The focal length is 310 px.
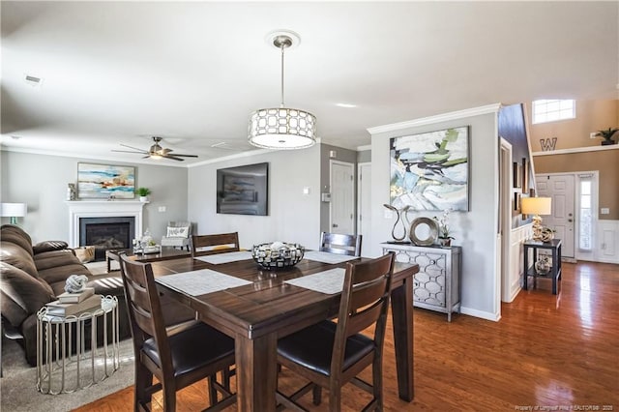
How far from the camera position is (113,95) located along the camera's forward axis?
3.03m

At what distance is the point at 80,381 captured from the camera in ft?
6.91

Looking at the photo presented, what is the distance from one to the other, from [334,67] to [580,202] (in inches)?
282

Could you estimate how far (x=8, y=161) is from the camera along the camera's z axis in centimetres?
573

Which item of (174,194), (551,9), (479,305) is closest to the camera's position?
(551,9)

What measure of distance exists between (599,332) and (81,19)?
479 cm

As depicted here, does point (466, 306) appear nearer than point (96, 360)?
No

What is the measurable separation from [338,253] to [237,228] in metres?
4.36

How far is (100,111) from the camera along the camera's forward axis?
11.7ft

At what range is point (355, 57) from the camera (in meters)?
2.21

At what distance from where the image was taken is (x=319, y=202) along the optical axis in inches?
191

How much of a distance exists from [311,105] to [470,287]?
104 inches

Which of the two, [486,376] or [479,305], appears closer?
[486,376]

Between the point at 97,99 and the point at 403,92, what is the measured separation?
3.04 m

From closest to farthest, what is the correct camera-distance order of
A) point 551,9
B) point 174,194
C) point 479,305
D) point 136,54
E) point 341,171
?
point 551,9, point 136,54, point 479,305, point 341,171, point 174,194

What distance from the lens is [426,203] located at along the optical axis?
3699 mm

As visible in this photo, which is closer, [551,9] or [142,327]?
[142,327]

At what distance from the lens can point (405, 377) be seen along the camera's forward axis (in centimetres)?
192

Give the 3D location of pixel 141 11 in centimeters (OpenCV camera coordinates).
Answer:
(-91, -106, 169)

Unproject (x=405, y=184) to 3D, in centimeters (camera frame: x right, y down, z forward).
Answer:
(120, -27, 386)

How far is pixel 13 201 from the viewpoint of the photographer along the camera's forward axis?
573 centimetres

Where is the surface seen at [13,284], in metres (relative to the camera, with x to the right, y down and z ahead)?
(-2.05, 0.55, 2.15)

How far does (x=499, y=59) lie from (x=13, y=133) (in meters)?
6.34
